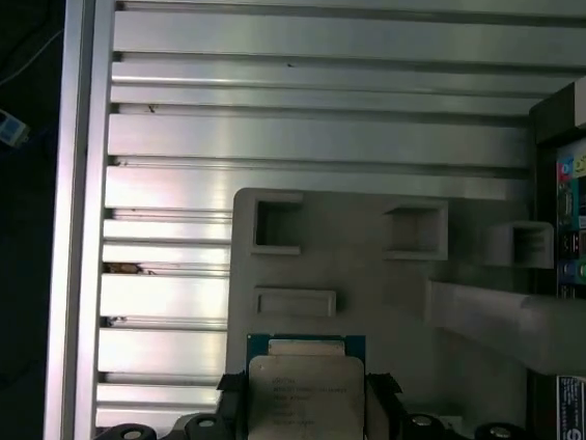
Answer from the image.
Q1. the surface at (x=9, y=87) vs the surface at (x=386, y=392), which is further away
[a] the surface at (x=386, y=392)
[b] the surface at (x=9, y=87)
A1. [b] the surface at (x=9, y=87)

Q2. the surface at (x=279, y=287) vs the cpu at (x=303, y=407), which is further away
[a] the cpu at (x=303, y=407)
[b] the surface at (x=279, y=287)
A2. [b] the surface at (x=279, y=287)

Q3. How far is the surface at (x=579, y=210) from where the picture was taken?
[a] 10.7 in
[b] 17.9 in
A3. [a] 10.7 in

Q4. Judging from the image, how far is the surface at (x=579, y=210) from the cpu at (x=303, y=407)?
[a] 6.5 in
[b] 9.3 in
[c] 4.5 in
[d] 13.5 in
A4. [b] 9.3 in

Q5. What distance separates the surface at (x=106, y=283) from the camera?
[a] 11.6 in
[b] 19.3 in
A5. [a] 11.6 in

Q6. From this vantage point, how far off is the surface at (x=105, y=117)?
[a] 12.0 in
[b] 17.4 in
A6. [a] 12.0 in

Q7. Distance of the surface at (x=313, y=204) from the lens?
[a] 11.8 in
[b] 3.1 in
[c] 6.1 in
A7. [a] 11.8 in

